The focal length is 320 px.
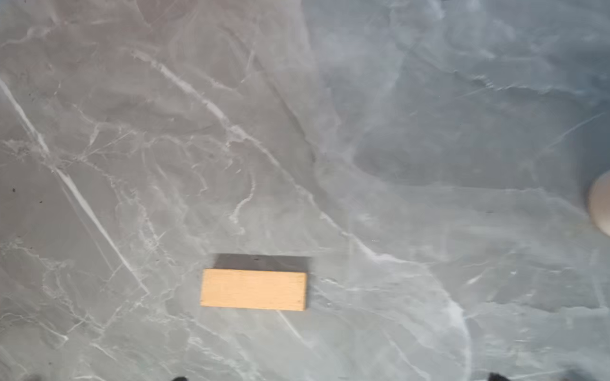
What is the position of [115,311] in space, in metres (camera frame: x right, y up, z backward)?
(-0.143, -0.088, -0.256)

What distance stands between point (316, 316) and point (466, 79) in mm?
210

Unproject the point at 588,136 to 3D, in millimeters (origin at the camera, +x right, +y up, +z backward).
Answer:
(215, 38, -222)

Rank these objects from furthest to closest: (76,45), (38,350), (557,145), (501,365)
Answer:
(76,45) > (38,350) > (557,145) > (501,365)

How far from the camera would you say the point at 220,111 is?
0.281 metres

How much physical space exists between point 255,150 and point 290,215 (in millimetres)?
59

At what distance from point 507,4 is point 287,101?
0.648 ft

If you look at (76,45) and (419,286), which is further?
(76,45)

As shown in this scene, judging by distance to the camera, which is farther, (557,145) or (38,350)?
(38,350)

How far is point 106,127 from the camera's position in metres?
0.296

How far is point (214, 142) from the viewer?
0.275 meters

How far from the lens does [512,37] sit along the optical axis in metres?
0.251

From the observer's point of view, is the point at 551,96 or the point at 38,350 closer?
the point at 551,96

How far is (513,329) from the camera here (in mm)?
201

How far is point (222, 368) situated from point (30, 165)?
0.233 m

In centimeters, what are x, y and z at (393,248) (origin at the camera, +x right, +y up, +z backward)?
(6.7, -4.0, -22.9)

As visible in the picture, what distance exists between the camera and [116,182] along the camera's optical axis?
28.2cm

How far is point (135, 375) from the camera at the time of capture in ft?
0.793

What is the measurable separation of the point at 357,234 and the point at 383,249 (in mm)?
22

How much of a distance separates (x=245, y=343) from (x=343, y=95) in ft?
0.641

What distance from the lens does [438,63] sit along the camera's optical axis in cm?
25.7

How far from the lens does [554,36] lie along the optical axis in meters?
0.244

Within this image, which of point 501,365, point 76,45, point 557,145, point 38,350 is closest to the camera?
point 501,365
